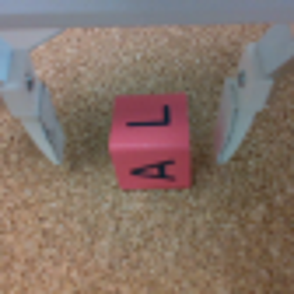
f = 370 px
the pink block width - 3.6 cm.
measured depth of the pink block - 17.0 cm.
